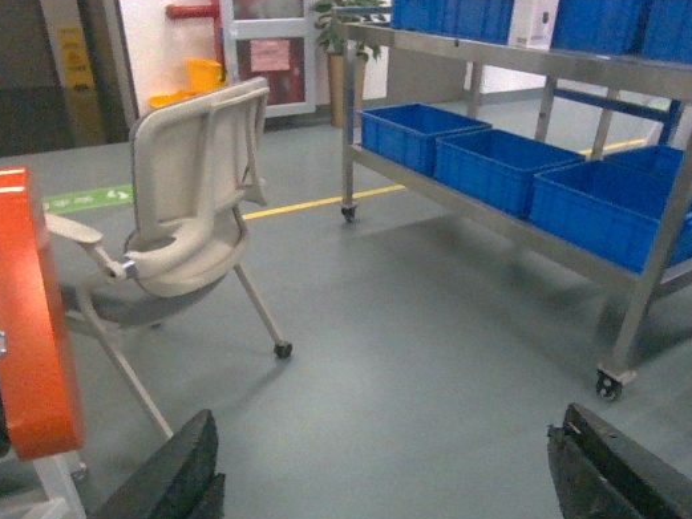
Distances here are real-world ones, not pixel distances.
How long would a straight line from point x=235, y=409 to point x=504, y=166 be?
112 cm.
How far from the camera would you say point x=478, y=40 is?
185 cm.
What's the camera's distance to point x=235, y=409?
150 cm.
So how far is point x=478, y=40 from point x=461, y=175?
45 cm.
